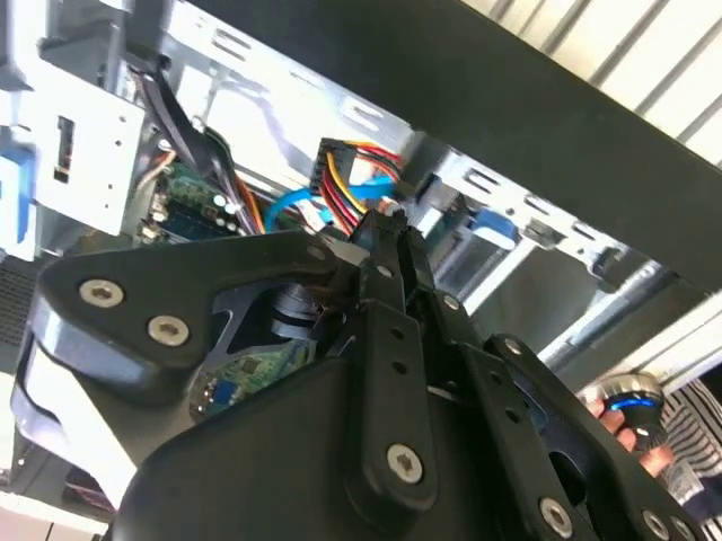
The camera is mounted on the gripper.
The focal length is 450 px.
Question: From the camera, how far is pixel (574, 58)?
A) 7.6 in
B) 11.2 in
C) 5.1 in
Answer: B

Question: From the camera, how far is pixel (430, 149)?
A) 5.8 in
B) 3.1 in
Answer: A

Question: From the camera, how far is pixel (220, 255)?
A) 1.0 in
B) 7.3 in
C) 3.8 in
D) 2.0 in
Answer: C

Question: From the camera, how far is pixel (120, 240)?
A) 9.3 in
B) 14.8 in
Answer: B

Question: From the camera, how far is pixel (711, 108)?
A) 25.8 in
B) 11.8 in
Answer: B

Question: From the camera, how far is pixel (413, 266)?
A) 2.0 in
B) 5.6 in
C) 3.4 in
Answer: B

